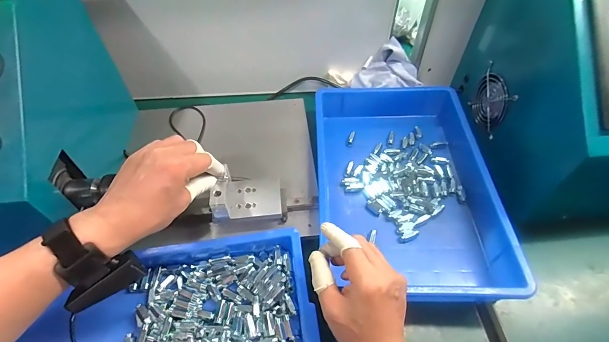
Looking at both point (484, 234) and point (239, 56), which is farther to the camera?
point (239, 56)

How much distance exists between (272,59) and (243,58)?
54mm

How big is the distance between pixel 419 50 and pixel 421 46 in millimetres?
10

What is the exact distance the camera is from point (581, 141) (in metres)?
0.373

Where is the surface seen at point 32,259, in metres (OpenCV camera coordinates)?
(-0.234, 0.076, 0.287)

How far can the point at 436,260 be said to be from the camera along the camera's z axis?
460mm

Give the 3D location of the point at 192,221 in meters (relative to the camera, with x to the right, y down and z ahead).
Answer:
(-0.153, 0.070, 0.459)

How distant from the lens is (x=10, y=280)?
0.906 feet

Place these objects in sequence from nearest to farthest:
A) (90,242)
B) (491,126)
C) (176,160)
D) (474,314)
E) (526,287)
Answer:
1. (90,242)
2. (176,160)
3. (526,287)
4. (474,314)
5. (491,126)

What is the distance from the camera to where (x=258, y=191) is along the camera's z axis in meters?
0.466

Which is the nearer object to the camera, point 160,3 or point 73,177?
point 73,177

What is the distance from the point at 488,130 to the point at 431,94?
0.391 ft

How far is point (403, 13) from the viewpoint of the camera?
0.766 metres

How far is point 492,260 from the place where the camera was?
0.441m

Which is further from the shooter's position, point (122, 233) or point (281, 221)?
point (281, 221)

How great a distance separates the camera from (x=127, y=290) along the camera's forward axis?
1.416 feet

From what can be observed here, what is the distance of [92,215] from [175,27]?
1.254ft

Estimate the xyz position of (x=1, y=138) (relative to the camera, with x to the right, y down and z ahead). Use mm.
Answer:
(-303, -33, 335)

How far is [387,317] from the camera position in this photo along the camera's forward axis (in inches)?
12.83

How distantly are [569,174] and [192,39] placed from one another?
594 millimetres

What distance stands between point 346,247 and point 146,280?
0.276 metres

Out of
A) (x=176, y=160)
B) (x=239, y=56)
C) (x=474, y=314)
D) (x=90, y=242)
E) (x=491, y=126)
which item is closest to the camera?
(x=90, y=242)

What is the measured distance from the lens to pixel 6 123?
33.3cm
